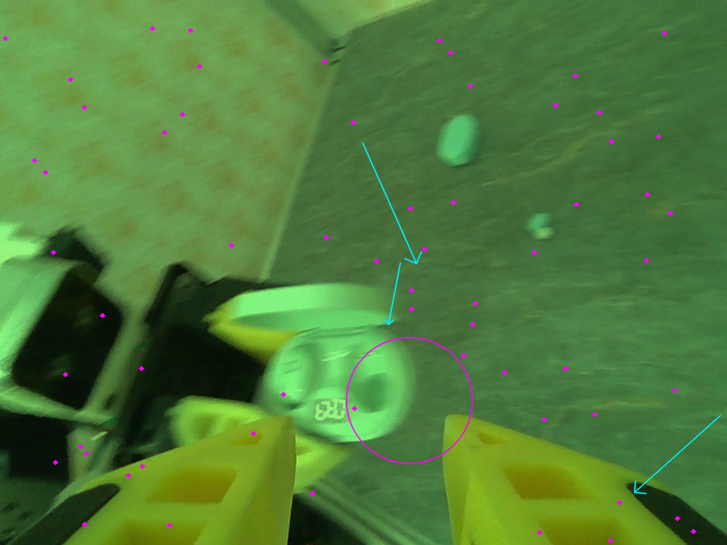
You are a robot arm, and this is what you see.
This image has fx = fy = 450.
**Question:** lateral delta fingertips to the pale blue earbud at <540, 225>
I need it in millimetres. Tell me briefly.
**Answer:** Roughly 175 millimeters to the right.

